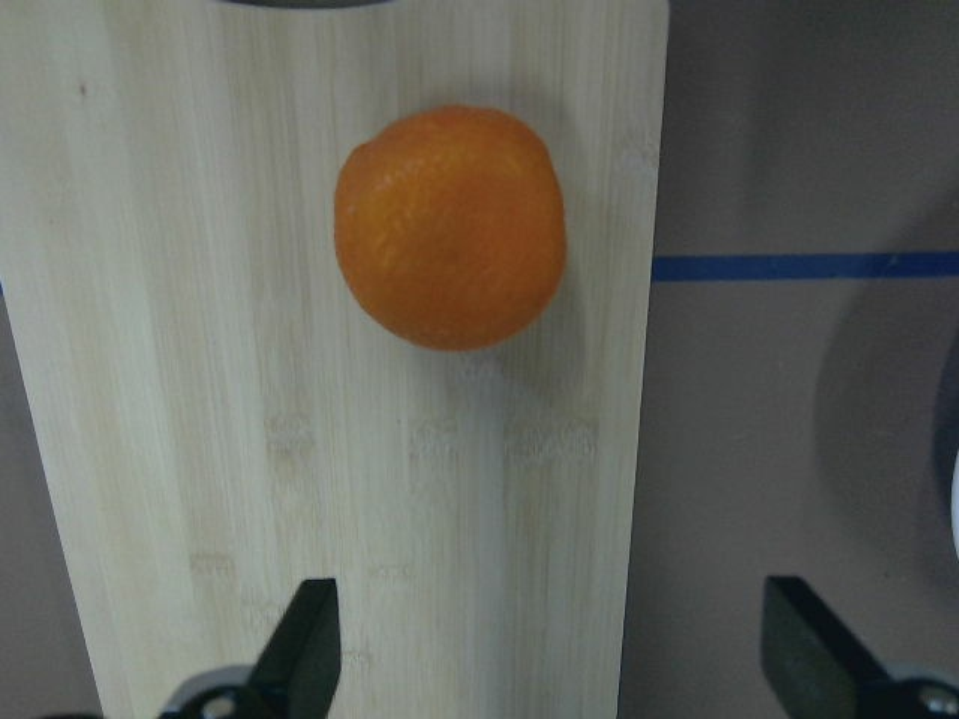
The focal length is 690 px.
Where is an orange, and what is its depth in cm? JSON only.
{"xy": [451, 232], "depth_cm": 18.9}
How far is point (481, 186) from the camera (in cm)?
18.8
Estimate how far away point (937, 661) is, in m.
0.333
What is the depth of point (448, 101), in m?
0.240
